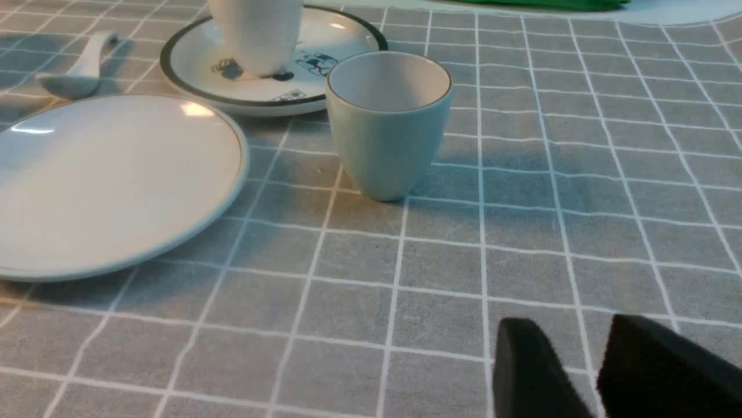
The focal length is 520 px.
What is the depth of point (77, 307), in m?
0.279
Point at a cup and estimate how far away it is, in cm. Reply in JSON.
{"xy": [390, 87], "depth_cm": 34.6}
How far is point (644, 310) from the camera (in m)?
0.287
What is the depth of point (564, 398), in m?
0.079
